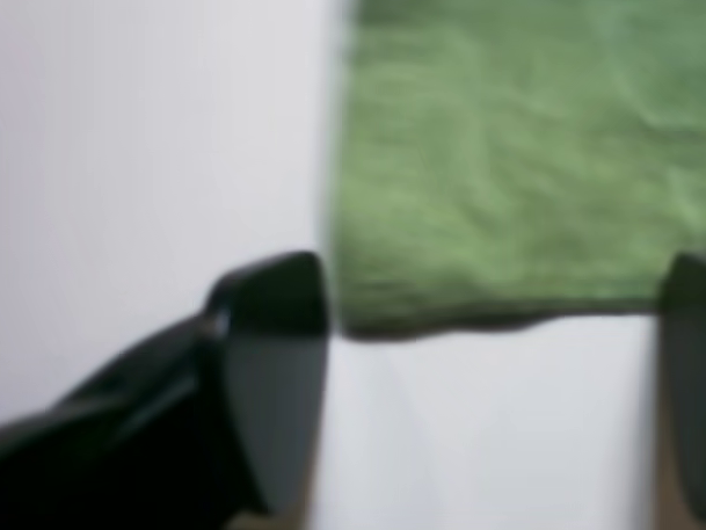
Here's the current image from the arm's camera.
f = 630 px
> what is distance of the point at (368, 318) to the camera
4.9 inches.
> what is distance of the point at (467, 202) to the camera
4.8 inches.
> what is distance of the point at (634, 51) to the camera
4.7 inches.
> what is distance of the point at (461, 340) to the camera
4.8 inches.
